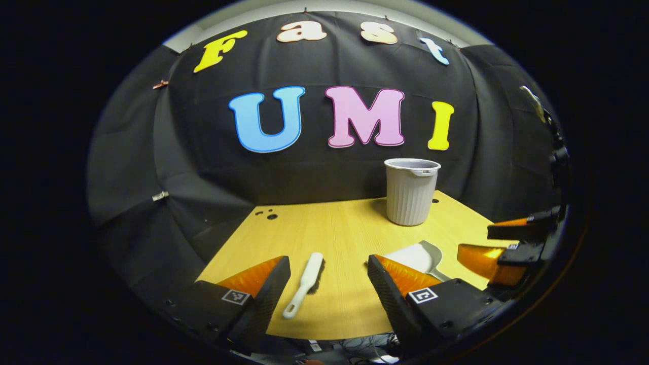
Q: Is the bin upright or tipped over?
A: Upright
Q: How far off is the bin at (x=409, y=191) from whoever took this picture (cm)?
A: It's about 52.7 cm away.
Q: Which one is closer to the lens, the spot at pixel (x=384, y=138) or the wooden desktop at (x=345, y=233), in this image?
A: The wooden desktop at (x=345, y=233).
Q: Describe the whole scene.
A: A fisheye view shows a light wooden table with a grey bin, a white-handled brush and a pale dustpan on it. Black and orange gripper fingers reach in from the bottom, with more orange and black parts at the right. Behind the table, black fabric hangs with colourful letters spelling "Fast UMI".
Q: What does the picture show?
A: A gripper's fisheye view of a wooden table with a bin, a brush and a dustpan in front of a black curtain with colourful letters.
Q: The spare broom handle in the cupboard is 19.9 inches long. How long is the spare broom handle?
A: 19.9 inches
